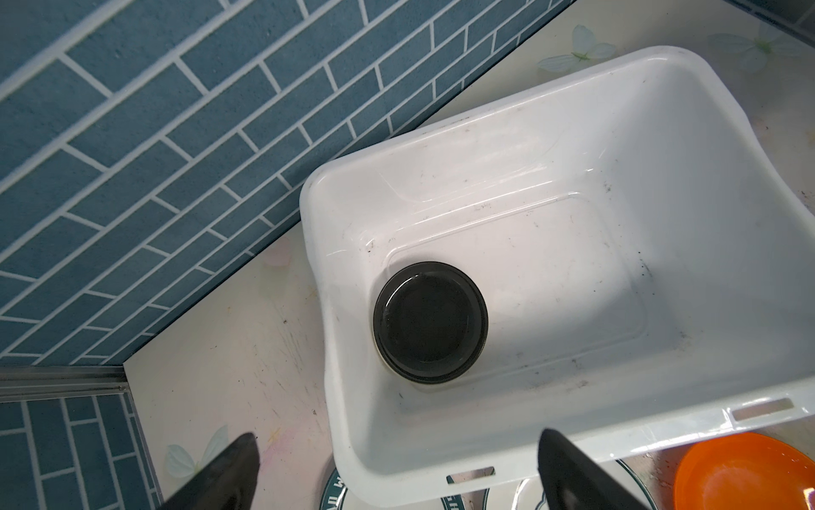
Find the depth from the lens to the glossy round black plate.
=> ~15.3 in
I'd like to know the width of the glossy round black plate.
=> ~5.9 in
